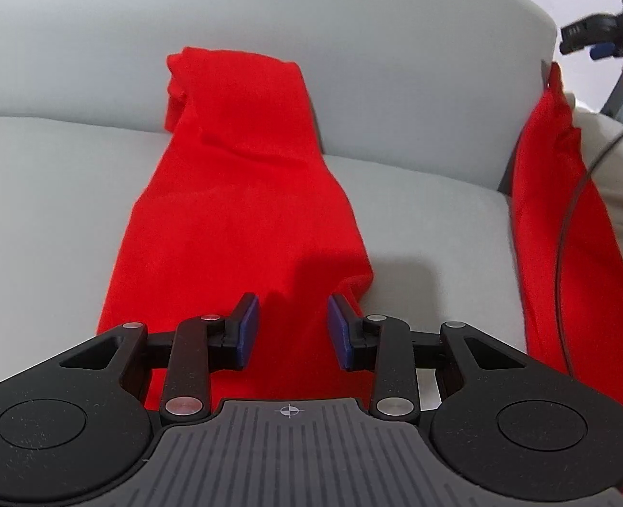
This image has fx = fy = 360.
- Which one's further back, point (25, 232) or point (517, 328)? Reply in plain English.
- Probably point (517, 328).
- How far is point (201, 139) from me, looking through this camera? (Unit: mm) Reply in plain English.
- About 242 mm from the camera.
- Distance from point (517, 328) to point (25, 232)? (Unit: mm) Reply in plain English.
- It's about 339 mm.
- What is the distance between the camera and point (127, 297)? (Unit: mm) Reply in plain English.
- Roughly 156 mm from the viewpoint.
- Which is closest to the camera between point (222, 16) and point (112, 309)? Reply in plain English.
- Point (112, 309) is nearer the lens.
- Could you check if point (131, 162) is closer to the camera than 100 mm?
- No
